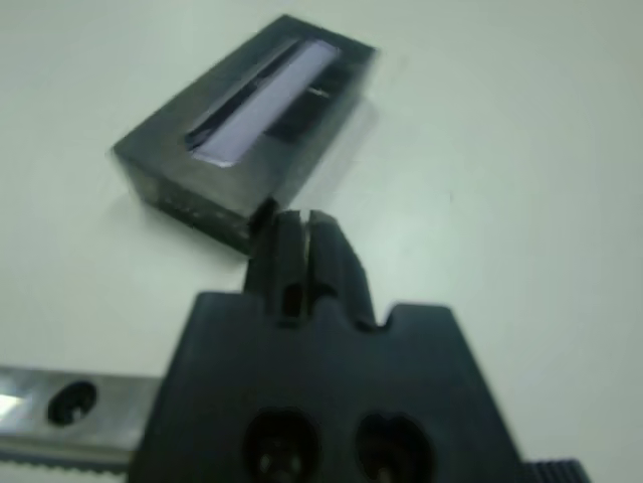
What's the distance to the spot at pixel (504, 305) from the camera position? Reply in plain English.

The range from the camera to the spot at pixel (504, 305) is 10.3 cm.

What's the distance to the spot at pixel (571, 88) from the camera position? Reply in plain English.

The range from the camera to the spot at pixel (571, 88) is 16.7 cm.

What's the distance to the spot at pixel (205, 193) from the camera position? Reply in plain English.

The range from the camera to the spot at pixel (205, 193) is 9.8 cm.

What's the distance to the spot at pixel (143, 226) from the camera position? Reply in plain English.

The range from the camera to the spot at pixel (143, 226) is 11.0 cm.

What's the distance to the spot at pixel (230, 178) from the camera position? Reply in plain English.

The range from the camera to the spot at pixel (230, 178) is 10.2 cm.

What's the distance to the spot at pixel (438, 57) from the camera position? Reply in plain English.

The range from the camera to the spot at pixel (438, 57) is 16.9 cm.

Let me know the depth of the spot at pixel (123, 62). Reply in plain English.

The camera is separated from the spot at pixel (123, 62) by 14.5 cm.

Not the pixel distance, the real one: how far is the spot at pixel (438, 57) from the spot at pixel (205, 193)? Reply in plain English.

Taking depth into account, the spot at pixel (438, 57) and the spot at pixel (205, 193) are 15.8 cm apart.

